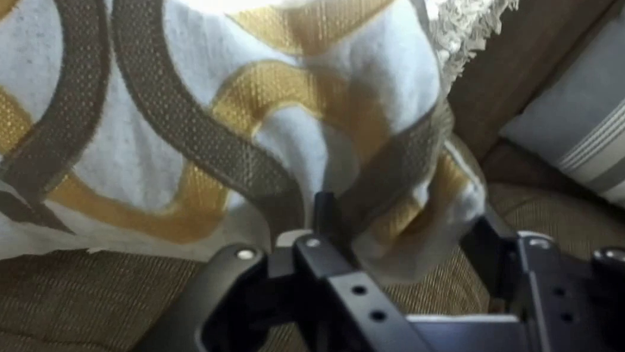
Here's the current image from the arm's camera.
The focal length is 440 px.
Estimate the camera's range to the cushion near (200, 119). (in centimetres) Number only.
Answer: 15.9
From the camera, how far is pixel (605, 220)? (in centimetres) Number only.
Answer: 62.1
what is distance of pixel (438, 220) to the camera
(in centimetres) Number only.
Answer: 14.9
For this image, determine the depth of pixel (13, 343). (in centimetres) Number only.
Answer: 33.7
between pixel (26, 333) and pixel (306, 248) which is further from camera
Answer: pixel (26, 333)
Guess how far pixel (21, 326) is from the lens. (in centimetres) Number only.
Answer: 33.8
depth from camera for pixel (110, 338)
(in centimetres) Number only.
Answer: 33.5
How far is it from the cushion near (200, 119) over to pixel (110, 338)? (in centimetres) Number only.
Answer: 25.4
